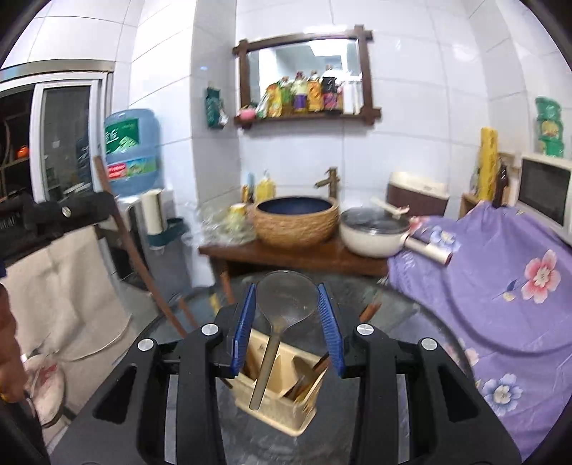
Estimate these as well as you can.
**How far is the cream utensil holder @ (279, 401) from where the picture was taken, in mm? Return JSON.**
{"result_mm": 187}

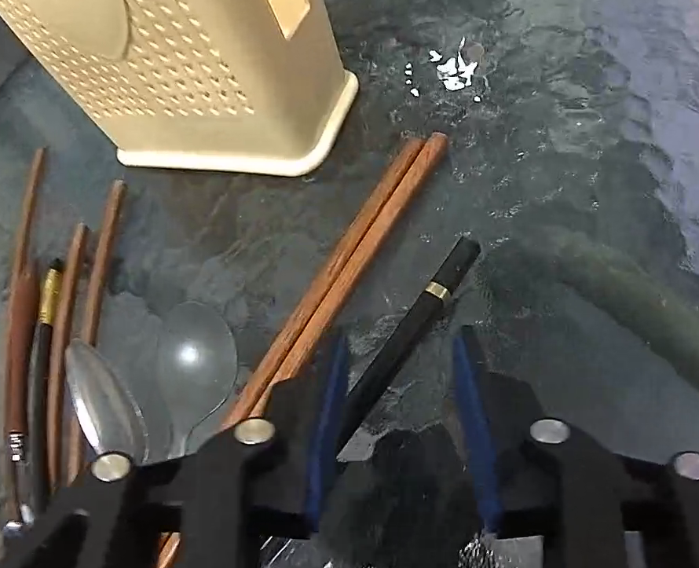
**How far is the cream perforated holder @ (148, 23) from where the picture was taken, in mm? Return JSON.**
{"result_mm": 139}

